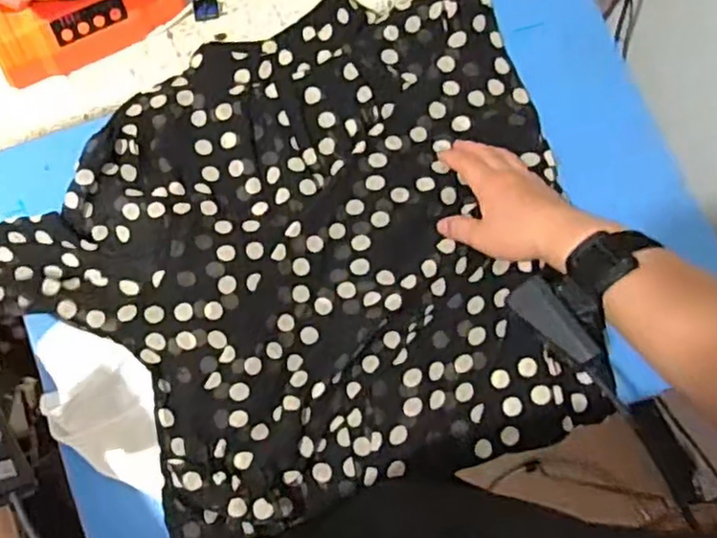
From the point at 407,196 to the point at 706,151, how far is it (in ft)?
1.97

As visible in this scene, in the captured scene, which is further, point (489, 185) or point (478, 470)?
point (478, 470)

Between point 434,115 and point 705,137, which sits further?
point 705,137

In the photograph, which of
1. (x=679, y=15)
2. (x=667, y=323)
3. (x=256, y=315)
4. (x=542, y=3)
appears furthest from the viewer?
(x=679, y=15)

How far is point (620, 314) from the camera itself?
18.39 inches

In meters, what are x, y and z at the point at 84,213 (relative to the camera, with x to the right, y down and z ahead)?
(-0.241, -0.049, 0.548)

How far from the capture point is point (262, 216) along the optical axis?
576 millimetres

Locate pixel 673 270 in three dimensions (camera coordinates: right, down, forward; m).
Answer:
(0.187, 0.001, 0.451)

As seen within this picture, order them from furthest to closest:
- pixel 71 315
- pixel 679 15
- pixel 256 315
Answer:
pixel 679 15 → pixel 256 315 → pixel 71 315

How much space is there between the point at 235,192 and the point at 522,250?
0.25 metres

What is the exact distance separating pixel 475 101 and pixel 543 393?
10.42 inches

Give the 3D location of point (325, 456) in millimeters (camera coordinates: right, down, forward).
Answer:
(-30, 155, 552)

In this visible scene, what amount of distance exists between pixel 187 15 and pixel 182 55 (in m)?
0.04

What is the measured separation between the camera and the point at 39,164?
1.855 ft

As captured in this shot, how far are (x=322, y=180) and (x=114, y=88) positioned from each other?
0.748 ft

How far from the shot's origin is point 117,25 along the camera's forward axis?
1.956 feet

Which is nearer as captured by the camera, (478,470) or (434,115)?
(434,115)

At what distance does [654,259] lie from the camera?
461 millimetres

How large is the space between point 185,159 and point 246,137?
60 mm

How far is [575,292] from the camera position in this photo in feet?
1.60

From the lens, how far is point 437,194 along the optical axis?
620mm

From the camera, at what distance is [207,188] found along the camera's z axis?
576 millimetres

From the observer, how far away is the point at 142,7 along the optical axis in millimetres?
602
